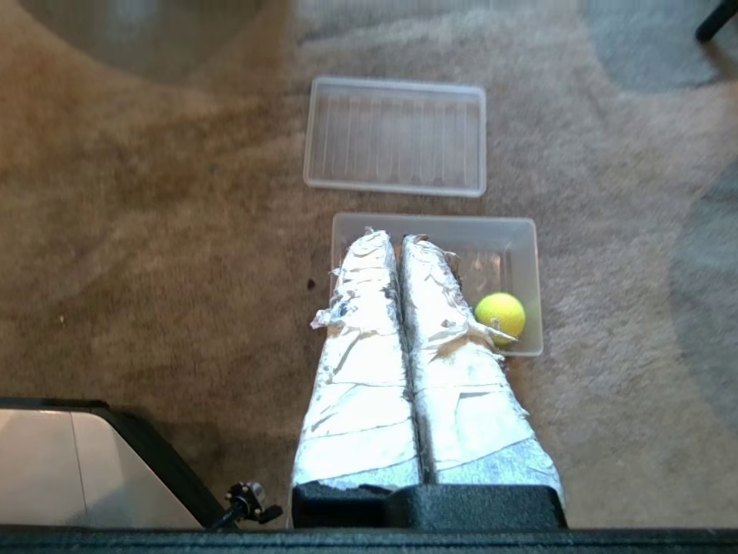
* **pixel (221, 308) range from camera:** 69.4 cm
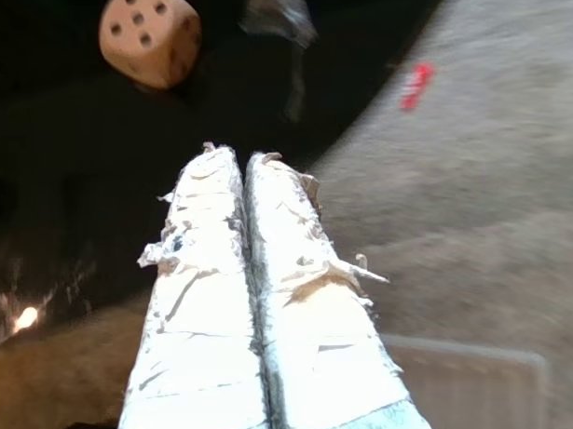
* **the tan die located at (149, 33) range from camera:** 37.6 cm
